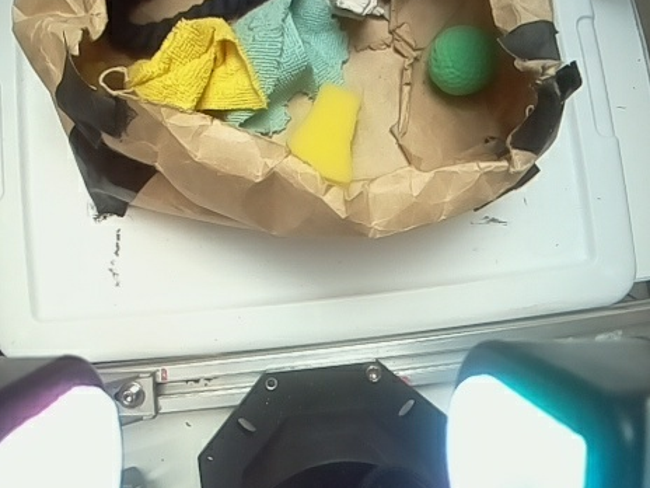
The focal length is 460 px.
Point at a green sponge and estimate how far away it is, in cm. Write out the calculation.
Location: (464, 59)
Opposite edges: (462, 24), (462, 96)
Size in pixels = 96 - 24 = 72 px
True size ≈ 4.1 cm
Depth = focal length · true size / size in pixels = 460 · 4.1 / 72 = 26.2 cm
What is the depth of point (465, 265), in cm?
28.4
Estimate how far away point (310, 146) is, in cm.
26.5
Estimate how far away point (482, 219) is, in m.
0.285
